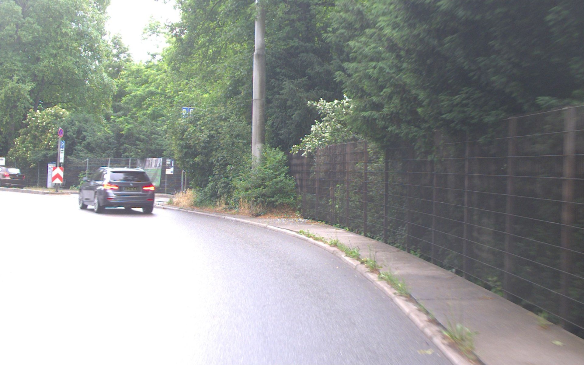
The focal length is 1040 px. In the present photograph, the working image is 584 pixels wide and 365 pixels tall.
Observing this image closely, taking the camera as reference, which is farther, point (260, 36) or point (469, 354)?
point (260, 36)

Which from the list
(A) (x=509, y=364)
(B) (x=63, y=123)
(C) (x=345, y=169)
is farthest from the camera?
(B) (x=63, y=123)

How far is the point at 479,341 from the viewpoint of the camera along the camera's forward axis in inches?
321

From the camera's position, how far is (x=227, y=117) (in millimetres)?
35061

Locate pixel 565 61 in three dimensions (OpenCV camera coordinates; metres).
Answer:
(2.75, -1.16, 10.40)

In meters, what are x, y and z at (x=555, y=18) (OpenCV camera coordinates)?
(2.55, -1.53, 9.99)

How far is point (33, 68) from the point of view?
69874 millimetres

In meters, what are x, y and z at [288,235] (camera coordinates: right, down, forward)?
(-0.03, 1.24, 22.77)

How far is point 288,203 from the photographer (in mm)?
29373

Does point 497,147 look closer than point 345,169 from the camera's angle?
Yes

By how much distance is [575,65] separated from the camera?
10.1 m

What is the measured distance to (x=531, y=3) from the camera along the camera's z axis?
9.85 metres

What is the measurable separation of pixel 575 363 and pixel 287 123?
23677mm

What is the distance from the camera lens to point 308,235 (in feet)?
71.7

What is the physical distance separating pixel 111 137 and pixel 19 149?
827 cm

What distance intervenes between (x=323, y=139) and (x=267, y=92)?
12.7ft

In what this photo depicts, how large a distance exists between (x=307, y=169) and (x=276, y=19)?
6.37 m

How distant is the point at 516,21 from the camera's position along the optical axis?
9.72 m

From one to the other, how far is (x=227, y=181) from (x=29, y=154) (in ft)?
119

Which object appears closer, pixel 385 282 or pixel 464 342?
pixel 464 342

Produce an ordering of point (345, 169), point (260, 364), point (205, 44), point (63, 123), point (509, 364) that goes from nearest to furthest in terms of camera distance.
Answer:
point (509, 364) < point (260, 364) < point (345, 169) < point (205, 44) < point (63, 123)

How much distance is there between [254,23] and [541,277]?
22.9 meters

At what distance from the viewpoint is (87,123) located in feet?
221
